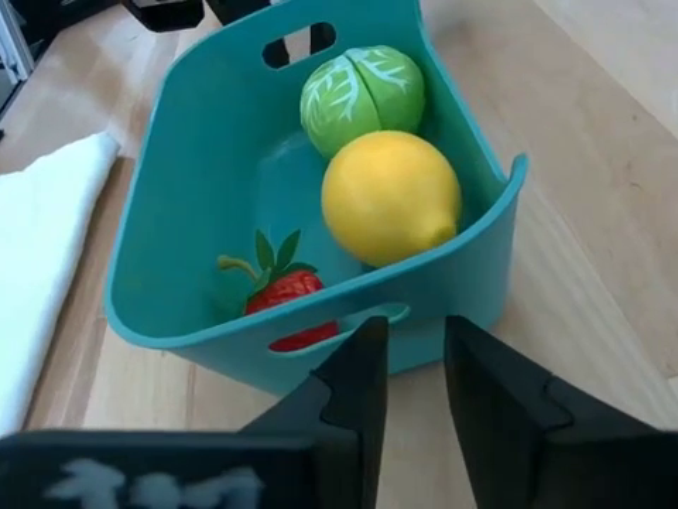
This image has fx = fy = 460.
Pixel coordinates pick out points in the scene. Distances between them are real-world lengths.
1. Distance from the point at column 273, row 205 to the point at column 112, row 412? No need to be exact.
4 inches
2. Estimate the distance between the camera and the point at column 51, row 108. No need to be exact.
15 inches
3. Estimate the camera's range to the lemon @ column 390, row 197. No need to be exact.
5 inches
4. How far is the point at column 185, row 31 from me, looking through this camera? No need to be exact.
15 inches
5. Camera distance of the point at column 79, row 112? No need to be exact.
14 inches
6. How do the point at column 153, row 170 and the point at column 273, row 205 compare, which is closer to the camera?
the point at column 153, row 170
